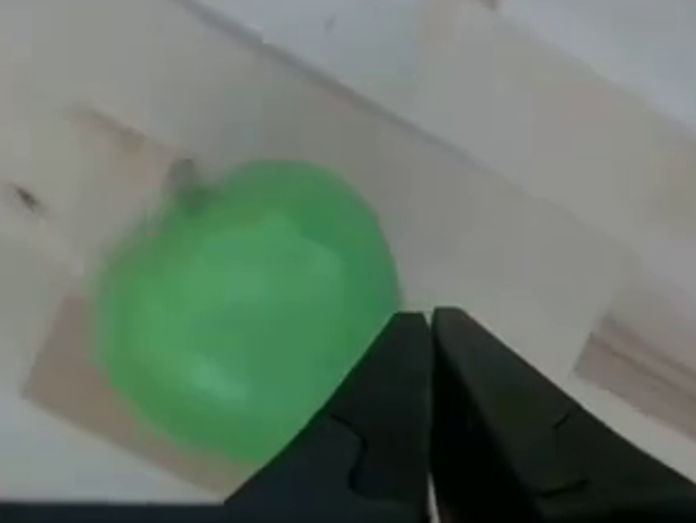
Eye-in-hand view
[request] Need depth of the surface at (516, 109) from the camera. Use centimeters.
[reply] 24.2
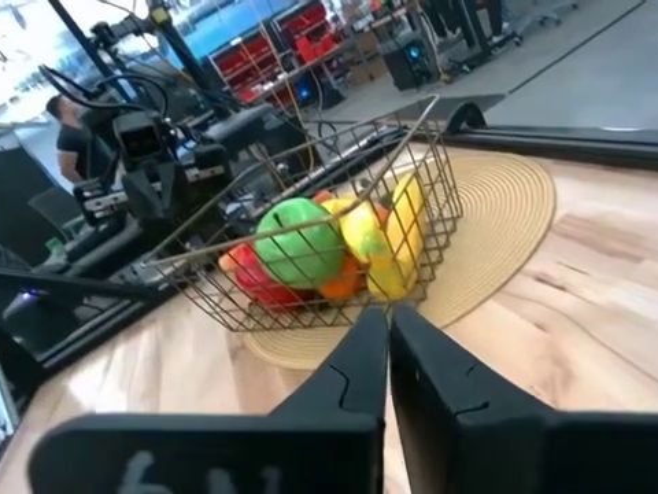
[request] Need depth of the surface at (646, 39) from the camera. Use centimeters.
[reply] 259.7
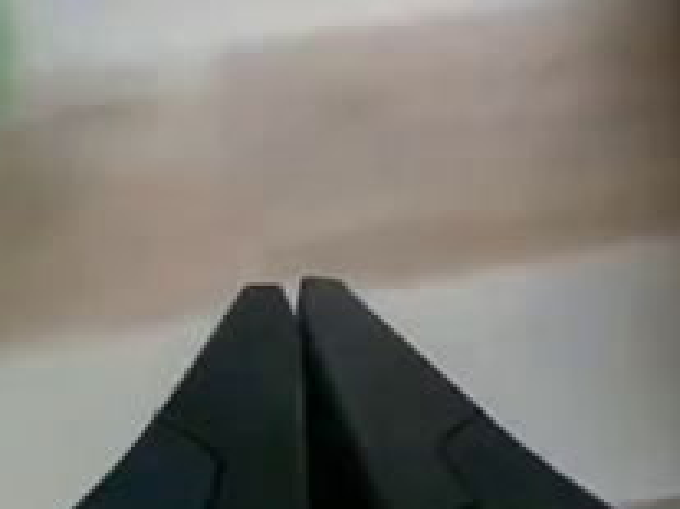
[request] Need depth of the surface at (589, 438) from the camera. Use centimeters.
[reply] 18.8
